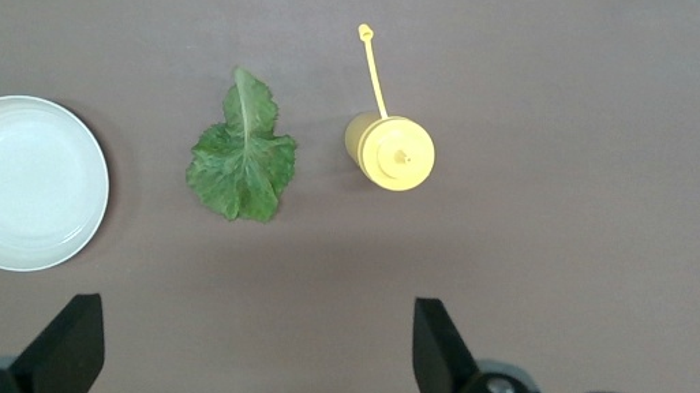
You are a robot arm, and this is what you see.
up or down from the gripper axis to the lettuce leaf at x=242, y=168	down
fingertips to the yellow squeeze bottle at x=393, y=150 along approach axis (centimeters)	27.5
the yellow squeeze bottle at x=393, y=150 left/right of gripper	right
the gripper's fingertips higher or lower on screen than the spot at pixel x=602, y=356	higher
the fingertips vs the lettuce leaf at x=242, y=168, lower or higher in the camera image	lower
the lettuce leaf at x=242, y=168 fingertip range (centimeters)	43.3
